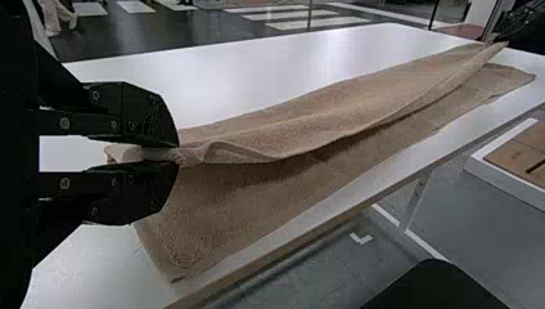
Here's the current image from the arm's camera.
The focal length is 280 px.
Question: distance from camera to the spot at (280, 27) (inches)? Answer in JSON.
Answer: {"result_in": 190.6}

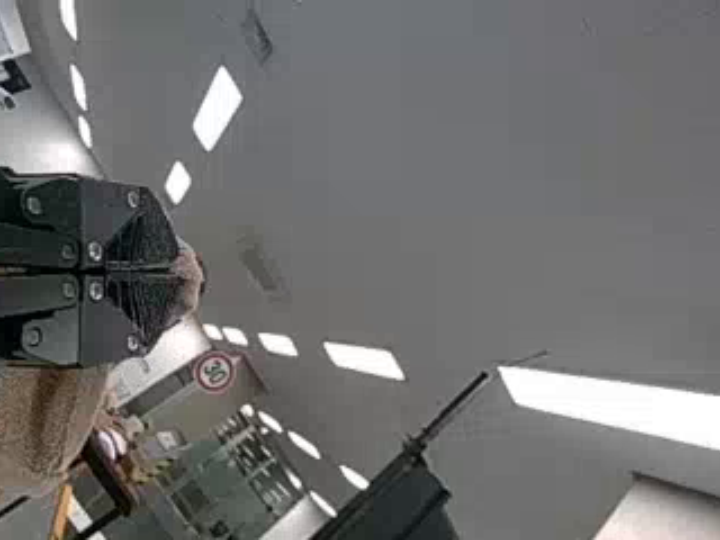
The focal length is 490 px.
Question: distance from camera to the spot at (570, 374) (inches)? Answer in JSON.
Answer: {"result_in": 91.1}

